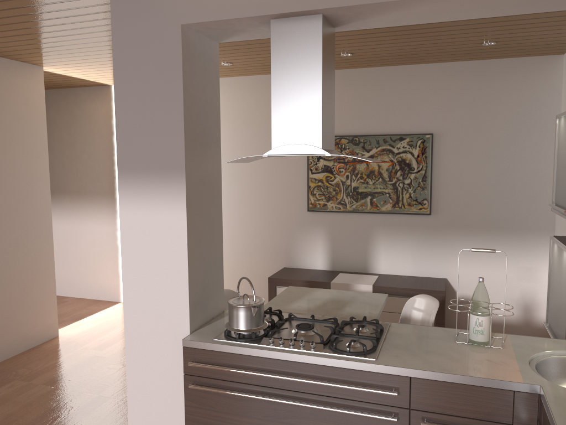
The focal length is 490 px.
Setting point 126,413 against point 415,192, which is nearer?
point 126,413

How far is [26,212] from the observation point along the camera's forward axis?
15.2ft

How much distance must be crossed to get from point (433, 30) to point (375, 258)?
2.39 metres

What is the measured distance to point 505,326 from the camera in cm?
476

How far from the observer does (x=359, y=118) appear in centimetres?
502

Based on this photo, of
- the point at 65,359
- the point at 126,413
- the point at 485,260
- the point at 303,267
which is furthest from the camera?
the point at 303,267

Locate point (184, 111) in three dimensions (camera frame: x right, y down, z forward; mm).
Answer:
(-479, -492, 2391)

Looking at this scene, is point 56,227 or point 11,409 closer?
point 11,409

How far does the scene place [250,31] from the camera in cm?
247

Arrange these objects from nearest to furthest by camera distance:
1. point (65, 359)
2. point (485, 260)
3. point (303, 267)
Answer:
point (65, 359) < point (485, 260) < point (303, 267)

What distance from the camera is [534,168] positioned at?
4.54m

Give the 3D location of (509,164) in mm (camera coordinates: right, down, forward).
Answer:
(2131, -454, 4604)

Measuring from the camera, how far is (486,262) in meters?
4.76

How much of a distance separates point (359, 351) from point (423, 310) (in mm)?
1300

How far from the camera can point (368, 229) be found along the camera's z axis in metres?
5.10

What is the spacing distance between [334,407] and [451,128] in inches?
132

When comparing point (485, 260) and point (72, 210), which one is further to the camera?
point (72, 210)

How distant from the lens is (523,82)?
4.50 m

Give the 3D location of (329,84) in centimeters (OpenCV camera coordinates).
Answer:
(22, -61, 235)

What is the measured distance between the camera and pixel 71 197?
20.8 ft

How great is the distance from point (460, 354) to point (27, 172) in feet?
13.6

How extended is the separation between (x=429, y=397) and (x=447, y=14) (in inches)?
66.1

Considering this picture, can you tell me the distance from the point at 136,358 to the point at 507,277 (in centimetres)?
361
